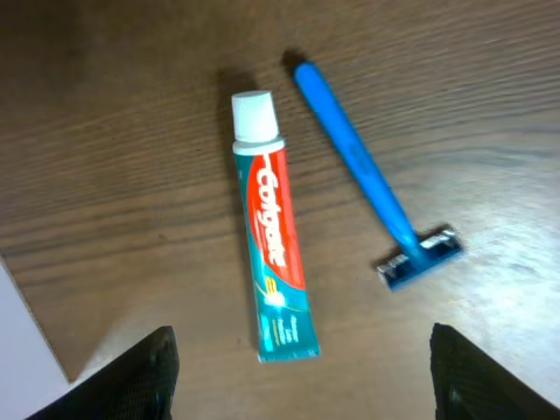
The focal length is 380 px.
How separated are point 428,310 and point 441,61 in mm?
127

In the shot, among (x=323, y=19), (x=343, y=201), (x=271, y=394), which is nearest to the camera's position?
(x=323, y=19)

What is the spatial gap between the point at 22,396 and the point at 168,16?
0.205 meters

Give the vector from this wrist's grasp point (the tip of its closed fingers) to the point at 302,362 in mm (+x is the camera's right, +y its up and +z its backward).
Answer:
(10, -55, -126)

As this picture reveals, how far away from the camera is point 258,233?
0.561 ft

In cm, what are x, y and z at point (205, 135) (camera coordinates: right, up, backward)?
(-3.4, 3.4, -17.5)

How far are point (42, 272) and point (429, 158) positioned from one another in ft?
0.686

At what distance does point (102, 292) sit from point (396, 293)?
0.160 meters

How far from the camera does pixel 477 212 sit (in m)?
0.180

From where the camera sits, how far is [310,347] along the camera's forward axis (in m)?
0.206

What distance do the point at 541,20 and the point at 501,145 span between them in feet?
0.170

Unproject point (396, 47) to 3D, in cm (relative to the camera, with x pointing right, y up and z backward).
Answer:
(4.9, 6.8, -15.6)

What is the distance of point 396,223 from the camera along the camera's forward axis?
0.549 feet

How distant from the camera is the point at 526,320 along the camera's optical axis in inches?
7.92

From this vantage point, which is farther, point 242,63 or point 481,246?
point 481,246

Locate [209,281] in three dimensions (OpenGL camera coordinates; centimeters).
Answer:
(-3.8, -3.8, -20.4)

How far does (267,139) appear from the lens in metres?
0.155

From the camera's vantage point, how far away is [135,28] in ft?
0.526

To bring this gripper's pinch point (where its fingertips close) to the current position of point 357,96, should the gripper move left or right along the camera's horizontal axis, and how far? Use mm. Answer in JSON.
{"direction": "right", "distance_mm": 30}

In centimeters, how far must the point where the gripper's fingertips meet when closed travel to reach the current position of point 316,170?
9.9

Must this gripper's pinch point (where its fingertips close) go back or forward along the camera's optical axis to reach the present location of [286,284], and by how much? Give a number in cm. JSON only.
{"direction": "forward", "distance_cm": 8.7}

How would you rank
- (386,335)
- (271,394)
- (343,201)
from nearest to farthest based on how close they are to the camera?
(343,201), (386,335), (271,394)

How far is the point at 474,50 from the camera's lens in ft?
0.505

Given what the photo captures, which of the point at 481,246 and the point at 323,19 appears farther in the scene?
the point at 481,246

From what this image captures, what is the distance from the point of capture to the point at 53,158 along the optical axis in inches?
7.25

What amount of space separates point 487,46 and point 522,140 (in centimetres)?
4.6

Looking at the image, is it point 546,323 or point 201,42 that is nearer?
point 201,42
